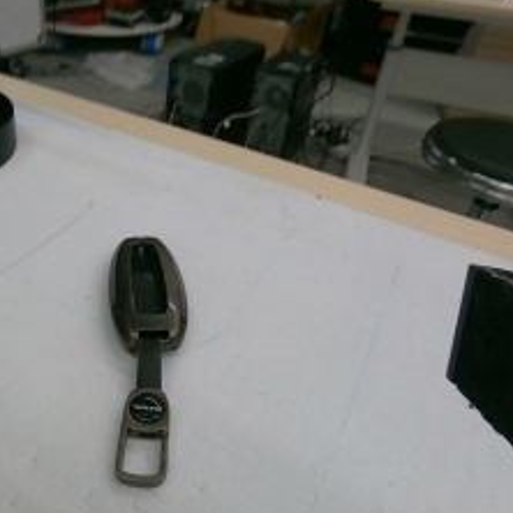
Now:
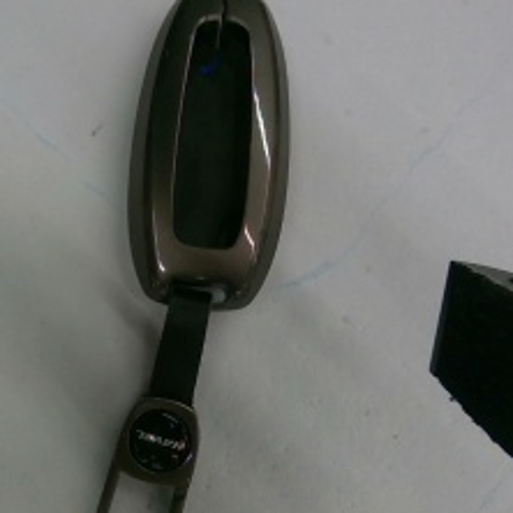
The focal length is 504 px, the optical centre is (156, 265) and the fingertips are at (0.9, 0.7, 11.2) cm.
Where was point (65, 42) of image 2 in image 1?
[68, 267]
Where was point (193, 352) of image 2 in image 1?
[157, 363]
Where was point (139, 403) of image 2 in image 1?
[131, 394]
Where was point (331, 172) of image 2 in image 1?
[208, 298]
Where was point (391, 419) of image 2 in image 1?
[275, 395]
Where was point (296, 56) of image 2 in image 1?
[179, 258]
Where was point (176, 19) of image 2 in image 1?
[121, 246]
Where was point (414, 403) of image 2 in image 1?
[287, 386]
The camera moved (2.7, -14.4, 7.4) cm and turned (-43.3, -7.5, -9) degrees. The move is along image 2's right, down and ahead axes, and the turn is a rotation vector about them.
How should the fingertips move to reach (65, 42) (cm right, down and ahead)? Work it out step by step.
In image 1: (68, 267)
Lens distortion: small
Without the rotation = (68, 267) rotated by (43.3, 7.5, 9) degrees = (158, -216)
Disparity in y = -216 - 42 = -258 px
Pixels from centre = -216 - 265 = -481 px
Depth = (focal length * move down - pixels from centre * move ahead) / disparity = (504 * (-14.4) - (-481) * 7.4) / (-258) = (-7257.6 - (-3559.4)) / (-258) = -3698.2 / (-258) = 14.3 cm
Right of the camera = (x - centre x) * depth / focal length = (65 - 156) * 14.3 / 504 = -2.6 cm
Down from the camera = (y - centre y) * depth / focal length = (42 - 265) * 14.3 / 504 = -6.3 cm
Offset = (right, down, depth) - fingertips = (-2.6, -6.3, 14.3) - (0.9, 0.7, 11.2) = (-3.5, -7.0, 3.1) cm
Would closing now pinch that exact spot? no
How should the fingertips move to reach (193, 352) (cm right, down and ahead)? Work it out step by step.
In image 1: (157, 363)
Lens distortion: small
Without the rotation = (157, 363) rotated by (43.3, 7.5, 9) degrees = (249, -48)
Disparity in y = -48 - 352 = -400 px
Pixels from centre = -48 - 265 = -313 px
Depth = (focal length * move down - pixels from centre * move ahead) / disparity = (504 * (-14.4) - (-313) * 7.4) / (-400) = (-7257.6 - (-2316.2)) / (-400) = -4941.4 / (-400) = 12.4 cm
Right of the camera = (x - centre x) * depth / focal length = (193 - 156) * 12.4 / 504 = 0.9 cm
Down from the camera = (y - centre y) * depth / focal length = (352 - 265) * 12.4 / 504 = 2.1 cm
Offset = (right, down, depth) - fingertips = (0.9, 2.1, 12.4) - (0.9, 0.7, 11.2) = (0.0, 1.4, 1.2) cm
Would closing now pinch that exact spot? maybe
